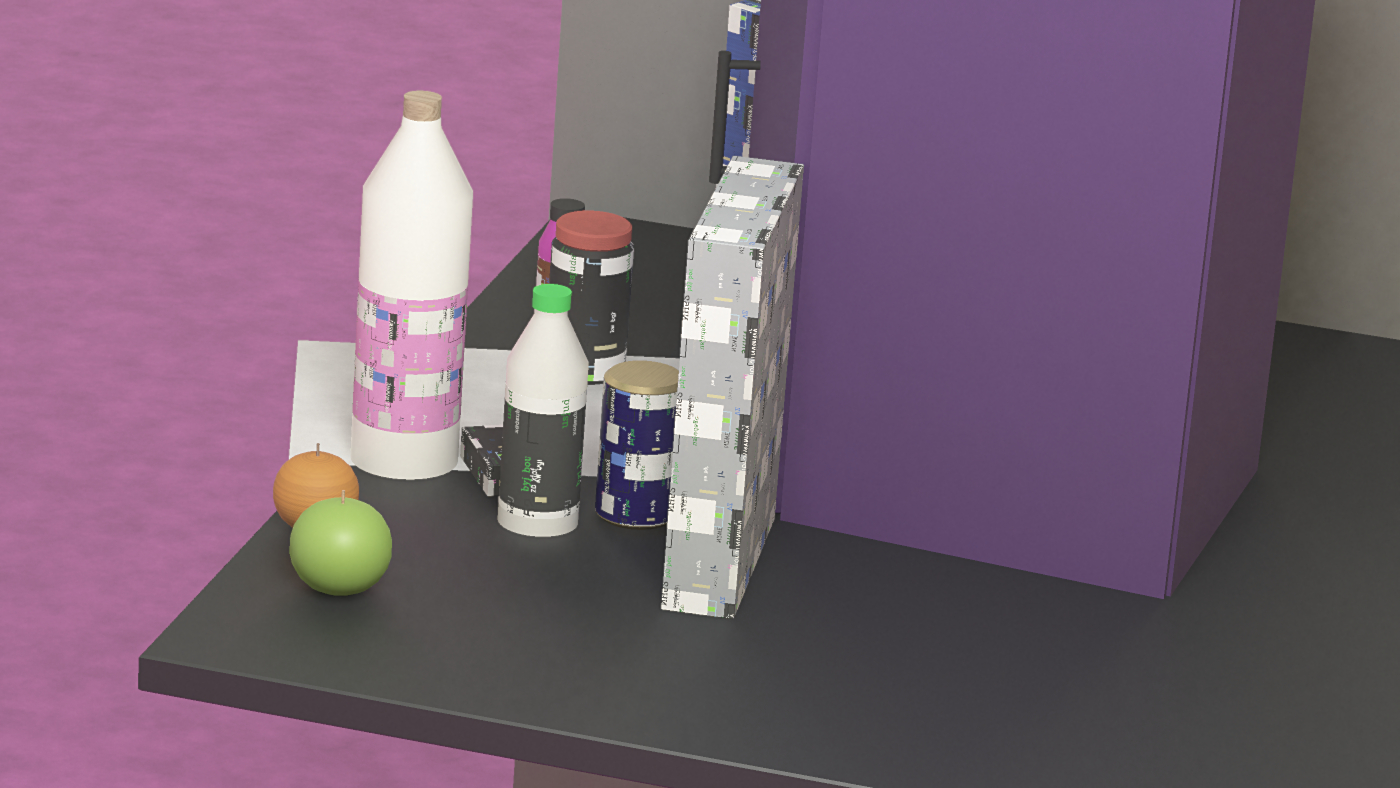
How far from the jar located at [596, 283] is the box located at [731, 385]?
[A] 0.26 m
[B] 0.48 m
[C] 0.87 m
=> B
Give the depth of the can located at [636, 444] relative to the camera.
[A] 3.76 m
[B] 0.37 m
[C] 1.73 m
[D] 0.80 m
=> A
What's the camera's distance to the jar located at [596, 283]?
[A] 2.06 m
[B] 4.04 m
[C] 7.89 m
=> B
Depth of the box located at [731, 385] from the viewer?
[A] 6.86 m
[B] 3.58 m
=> B
